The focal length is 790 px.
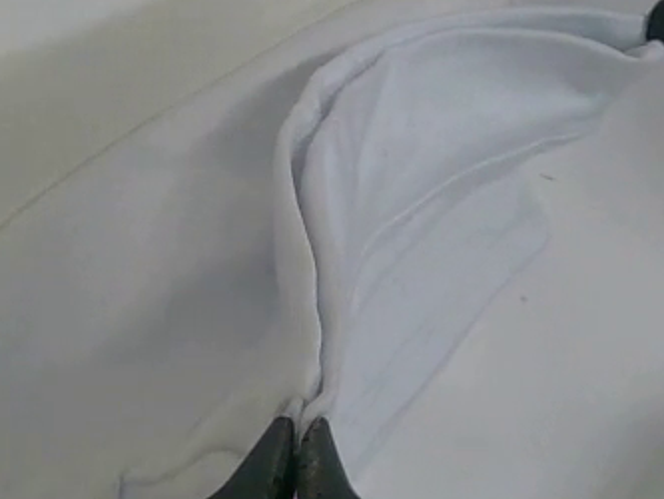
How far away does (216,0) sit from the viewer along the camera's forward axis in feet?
1.07

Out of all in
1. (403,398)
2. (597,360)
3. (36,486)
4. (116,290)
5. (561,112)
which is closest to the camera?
(36,486)

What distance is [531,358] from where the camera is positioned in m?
0.43

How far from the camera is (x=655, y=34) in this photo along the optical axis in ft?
0.96

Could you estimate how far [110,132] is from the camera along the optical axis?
296mm

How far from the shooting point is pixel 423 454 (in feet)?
1.25

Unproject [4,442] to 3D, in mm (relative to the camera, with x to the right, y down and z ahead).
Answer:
(-113, 66, 262)

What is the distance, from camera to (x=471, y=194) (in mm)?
392

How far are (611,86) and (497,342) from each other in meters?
0.16

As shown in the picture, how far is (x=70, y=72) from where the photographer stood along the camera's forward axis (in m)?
0.29

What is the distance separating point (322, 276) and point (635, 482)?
391 mm

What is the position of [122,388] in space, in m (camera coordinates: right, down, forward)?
(-0.079, 0.052, 0.290)

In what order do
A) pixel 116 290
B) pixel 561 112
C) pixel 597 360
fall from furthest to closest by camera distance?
1. pixel 597 360
2. pixel 561 112
3. pixel 116 290

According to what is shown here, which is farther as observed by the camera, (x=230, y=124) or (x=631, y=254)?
(x=631, y=254)

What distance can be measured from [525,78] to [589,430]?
9.72 inches

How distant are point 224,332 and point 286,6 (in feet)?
0.47

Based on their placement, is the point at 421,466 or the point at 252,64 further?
the point at 421,466

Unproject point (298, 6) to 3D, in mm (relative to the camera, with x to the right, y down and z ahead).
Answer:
(-15, -103, 352)

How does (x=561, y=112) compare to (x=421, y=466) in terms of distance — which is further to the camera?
(x=421, y=466)

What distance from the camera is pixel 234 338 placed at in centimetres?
31.9

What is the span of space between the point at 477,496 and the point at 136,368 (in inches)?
8.02

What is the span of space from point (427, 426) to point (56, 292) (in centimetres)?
19.3

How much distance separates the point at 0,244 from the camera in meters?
0.27
